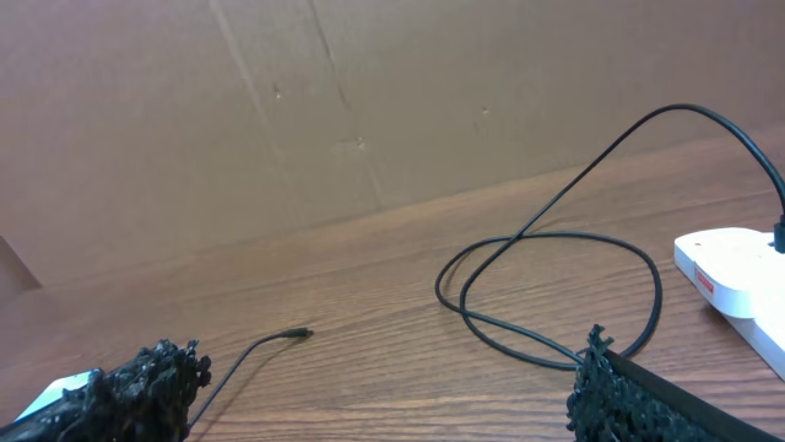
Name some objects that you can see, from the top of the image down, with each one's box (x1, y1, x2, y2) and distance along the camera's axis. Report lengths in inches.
1. brown cardboard box: [0, 0, 785, 284]; 26.4 in
2. white power strip: [675, 227, 785, 381]; 9.8 in

